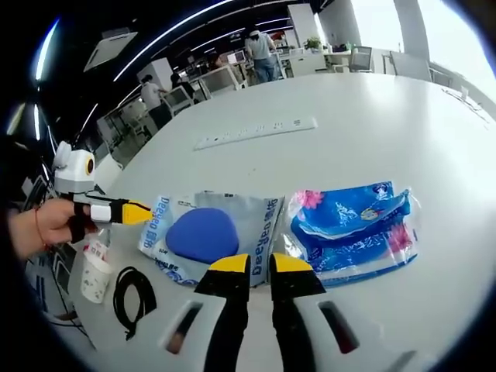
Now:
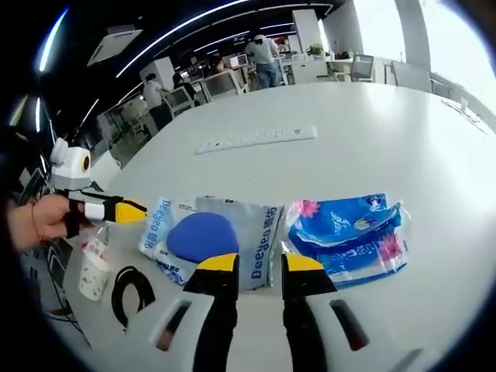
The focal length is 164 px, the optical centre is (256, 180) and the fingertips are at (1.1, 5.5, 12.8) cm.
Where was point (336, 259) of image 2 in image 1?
[343, 252]
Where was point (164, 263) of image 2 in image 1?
[163, 262]
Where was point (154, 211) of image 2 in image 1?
[153, 210]
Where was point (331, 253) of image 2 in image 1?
[337, 246]
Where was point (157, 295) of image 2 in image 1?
[157, 295]
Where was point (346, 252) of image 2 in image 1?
[354, 244]
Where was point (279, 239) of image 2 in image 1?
[280, 232]
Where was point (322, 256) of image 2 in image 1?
[328, 250]
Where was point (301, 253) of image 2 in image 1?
[304, 246]
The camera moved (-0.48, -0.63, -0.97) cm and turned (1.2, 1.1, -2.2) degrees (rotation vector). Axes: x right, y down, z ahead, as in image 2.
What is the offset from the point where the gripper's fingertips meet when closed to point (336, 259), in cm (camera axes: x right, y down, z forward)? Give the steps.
Match in image 1: (343, 252)
Lens distortion: too large to triangulate
Depth by eye ≈ 13.5 cm
Right of the camera ≈ 8.0 cm
Down from the camera ≈ 7.8 cm
From the fingertips = (right, down, depth) - fingertips = (8.0, 7.8, 13.5) - (1.1, 5.5, 12.8) = (6.9, 2.3, 0.7) cm
Would closing now pinch that exact spot? no
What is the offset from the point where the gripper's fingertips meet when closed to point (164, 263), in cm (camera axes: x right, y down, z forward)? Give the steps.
Match in image 1: (163, 262)
Lens distortion: too large to triangulate
Depth by eye ≈ 17.6 cm
Right of the camera ≈ -12.5 cm
Down from the camera ≈ 11.3 cm
From the fingertips = (right, down, depth) - fingertips = (-12.5, 11.3, 17.6) - (1.1, 5.5, 12.8) = (-13.6, 5.8, 4.8) cm
Would closing now pinch that exact spot? no
